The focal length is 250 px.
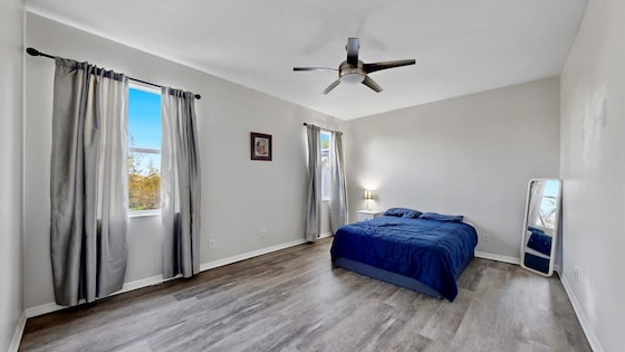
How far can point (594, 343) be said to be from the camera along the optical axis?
1.70 meters

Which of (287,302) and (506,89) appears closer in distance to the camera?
(287,302)

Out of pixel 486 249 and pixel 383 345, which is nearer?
pixel 383 345

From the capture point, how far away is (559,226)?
9.91 feet

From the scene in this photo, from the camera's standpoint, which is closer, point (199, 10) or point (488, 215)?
point (199, 10)

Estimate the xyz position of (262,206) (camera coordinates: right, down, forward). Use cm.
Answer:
(-82, 50, 412)

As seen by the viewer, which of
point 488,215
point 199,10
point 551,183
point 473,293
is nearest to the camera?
point 199,10

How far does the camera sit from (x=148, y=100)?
3.05 m

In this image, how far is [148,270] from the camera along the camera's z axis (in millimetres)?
2905

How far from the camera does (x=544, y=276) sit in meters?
3.02

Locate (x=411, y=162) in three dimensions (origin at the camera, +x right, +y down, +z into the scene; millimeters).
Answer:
(1904, -251, 4737)

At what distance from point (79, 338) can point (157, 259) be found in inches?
42.1

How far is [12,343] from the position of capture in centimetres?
175

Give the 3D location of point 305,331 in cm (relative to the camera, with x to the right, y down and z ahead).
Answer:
(-6, 126, 200)

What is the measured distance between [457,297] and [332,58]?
2.95m

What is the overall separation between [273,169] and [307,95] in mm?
1380

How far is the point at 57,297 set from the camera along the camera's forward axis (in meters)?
2.28

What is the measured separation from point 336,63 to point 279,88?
1.24 m

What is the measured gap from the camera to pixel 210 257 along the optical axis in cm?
344

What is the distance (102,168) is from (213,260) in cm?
173

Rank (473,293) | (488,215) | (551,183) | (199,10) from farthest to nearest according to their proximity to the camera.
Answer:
(488,215) → (551,183) → (473,293) → (199,10)

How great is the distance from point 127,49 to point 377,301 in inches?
149

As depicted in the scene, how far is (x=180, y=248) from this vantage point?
3039mm
